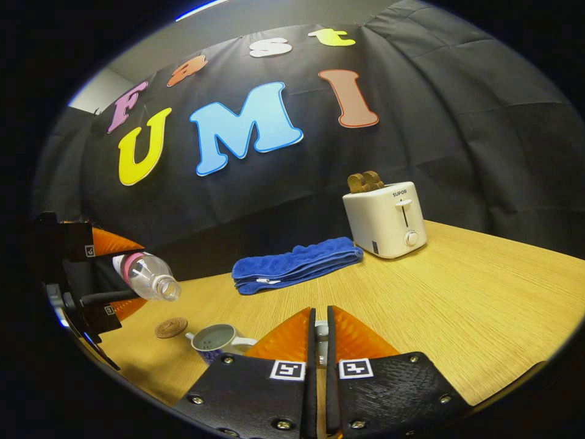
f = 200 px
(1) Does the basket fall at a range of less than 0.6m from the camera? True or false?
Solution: I can't tell, because I don't see any basket.
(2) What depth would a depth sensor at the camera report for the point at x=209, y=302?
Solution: Approximately 0.405m.
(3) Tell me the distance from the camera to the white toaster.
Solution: About 0.350m from the camera.
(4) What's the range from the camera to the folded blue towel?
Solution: It's 0.458m away.
